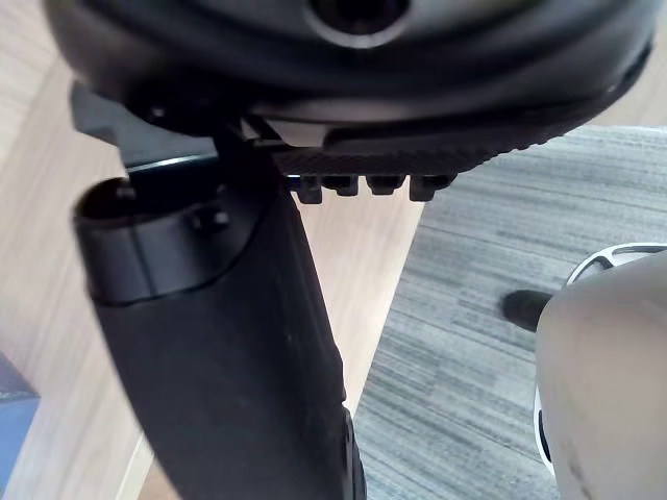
What's the z-distance of pixel (634, 292) from the camera? A rough figure will do. -> Approximately 143 millimetres
Give the depth of pixel (518, 432) relative to the camera. A rough figure will do. -> Approximately 512 millimetres
does the camera sit more than 1000 millimetres from pixel (477, 373) -> No
between pixel (328, 331) and pixel (515, 341) which is further from camera -> Pixel (515, 341)
camera to pixel (484, 180) distance pls
A rough figure will do. -> Approximately 622 millimetres
From the camera, how far is pixel (380, 399)? A rough figure will do. -> Approximately 611 millimetres
Now find how far pixel (380, 399) is from pixel (515, 341). A rough figure will do. -> Approximately 269 millimetres
Next, the distance between pixel (484, 180) and pixel (328, 331). A rough figure will do. -> Approximately 642 millimetres
